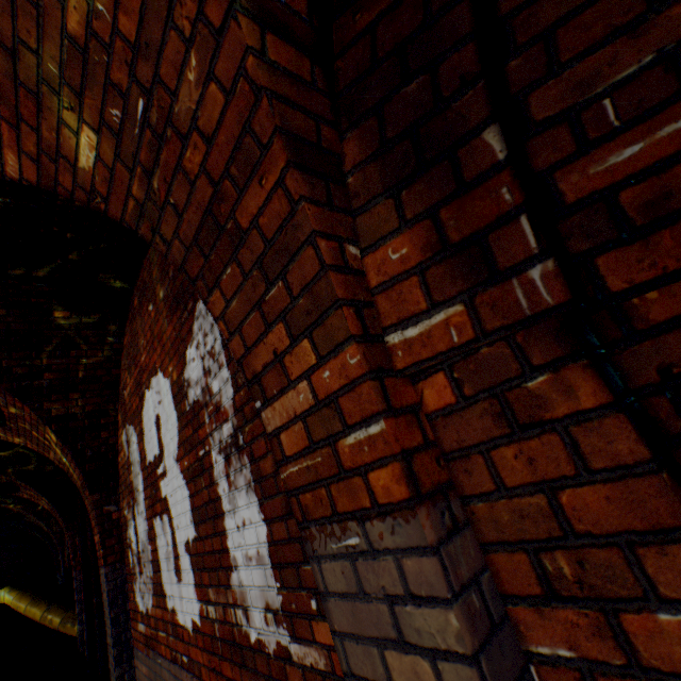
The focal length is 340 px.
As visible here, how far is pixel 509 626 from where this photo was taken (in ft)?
2.34

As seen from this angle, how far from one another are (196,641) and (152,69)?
10.4 ft

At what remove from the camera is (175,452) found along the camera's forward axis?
2625 millimetres

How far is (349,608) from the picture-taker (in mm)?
865

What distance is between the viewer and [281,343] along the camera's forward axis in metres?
1.00

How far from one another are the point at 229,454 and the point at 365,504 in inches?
51.0

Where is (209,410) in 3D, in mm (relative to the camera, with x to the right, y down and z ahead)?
(-809, 429, 2096)

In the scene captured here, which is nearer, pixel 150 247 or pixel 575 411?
pixel 575 411

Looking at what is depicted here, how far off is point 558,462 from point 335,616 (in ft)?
2.37

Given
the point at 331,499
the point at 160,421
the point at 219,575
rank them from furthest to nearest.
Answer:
the point at 160,421, the point at 219,575, the point at 331,499

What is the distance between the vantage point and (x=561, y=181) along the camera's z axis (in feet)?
2.27

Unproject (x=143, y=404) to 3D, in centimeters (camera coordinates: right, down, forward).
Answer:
(-197, 64, 339)

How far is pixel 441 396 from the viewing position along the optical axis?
2.56ft

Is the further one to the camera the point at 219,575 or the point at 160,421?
the point at 160,421

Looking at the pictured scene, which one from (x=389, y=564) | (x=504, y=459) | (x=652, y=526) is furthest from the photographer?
(x=389, y=564)

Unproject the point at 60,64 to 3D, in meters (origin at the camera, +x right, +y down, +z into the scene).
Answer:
(-0.98, -0.96, 1.18)

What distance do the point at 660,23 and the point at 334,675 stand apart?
6.43 ft

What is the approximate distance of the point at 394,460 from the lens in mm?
732

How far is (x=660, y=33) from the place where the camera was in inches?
23.5

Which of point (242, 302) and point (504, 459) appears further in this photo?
point (242, 302)

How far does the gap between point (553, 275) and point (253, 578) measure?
6.13ft

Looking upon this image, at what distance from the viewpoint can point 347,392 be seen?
0.82m

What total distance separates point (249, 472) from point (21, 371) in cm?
353
